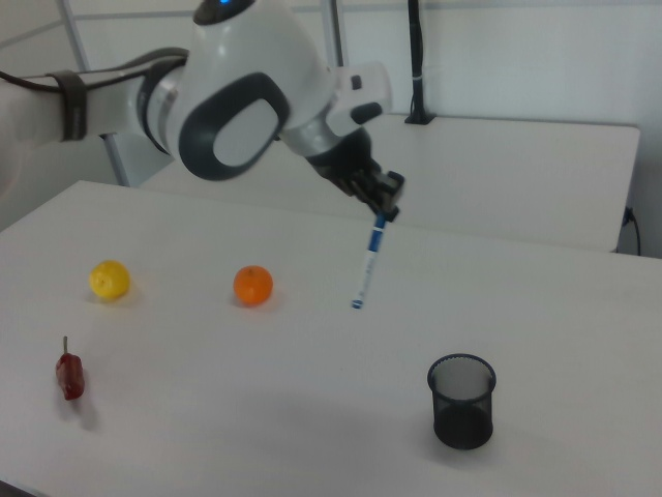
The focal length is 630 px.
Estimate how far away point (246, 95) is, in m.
0.562
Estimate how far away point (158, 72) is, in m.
0.615
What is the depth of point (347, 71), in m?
0.659
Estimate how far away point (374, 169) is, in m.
0.722
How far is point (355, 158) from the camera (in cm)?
69.5
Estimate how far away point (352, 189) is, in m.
0.774
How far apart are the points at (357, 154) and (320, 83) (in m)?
0.103
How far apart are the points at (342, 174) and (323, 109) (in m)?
0.097
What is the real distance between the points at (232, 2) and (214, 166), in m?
0.144
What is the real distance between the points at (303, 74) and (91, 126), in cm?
21.4
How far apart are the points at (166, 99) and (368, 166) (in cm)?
23.8
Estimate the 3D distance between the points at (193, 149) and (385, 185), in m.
0.246
